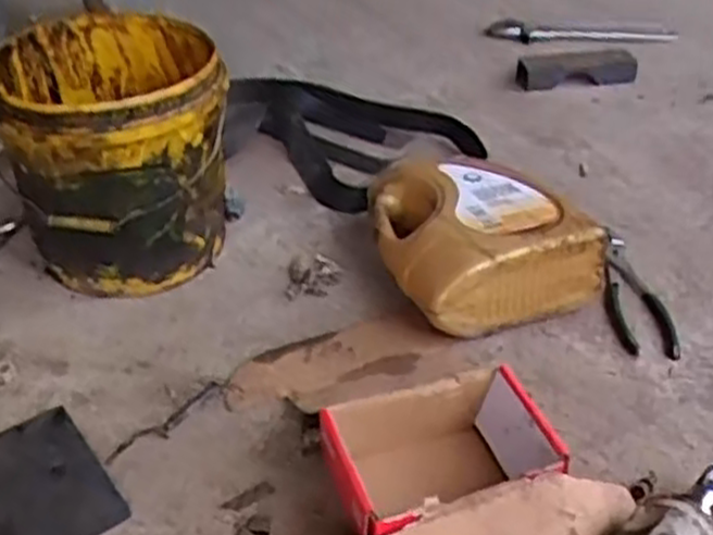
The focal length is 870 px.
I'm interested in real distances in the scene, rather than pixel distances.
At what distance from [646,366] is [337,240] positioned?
1.300ft

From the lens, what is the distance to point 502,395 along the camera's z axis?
0.82m

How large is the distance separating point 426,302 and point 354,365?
0.340ft

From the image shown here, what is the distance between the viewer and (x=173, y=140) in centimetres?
93.0

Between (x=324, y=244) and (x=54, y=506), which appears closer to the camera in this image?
(x=54, y=506)

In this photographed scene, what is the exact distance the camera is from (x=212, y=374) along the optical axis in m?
0.94

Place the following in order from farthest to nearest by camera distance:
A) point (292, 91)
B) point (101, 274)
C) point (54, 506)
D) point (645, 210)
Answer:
point (292, 91) → point (645, 210) → point (101, 274) → point (54, 506)

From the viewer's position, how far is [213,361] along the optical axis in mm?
945

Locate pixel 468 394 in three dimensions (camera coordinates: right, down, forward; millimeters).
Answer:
(107, 120, 826)

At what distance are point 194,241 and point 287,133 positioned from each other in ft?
1.14

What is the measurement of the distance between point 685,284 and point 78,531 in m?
0.69

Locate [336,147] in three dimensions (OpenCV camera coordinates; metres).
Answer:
(-0.030, -0.177, 1.276)

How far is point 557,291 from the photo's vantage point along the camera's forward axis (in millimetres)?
962

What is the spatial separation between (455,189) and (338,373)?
267 millimetres

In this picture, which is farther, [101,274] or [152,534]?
[101,274]

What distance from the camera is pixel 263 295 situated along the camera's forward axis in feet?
3.35

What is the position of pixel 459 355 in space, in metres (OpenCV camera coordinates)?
(0.112, 0.095, 0.946)

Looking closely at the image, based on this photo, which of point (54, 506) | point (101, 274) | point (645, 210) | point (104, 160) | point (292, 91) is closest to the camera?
point (54, 506)

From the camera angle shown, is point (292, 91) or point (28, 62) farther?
point (292, 91)

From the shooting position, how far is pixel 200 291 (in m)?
1.03

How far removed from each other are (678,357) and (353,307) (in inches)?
14.16

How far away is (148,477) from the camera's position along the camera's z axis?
816 millimetres

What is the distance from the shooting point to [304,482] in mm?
801
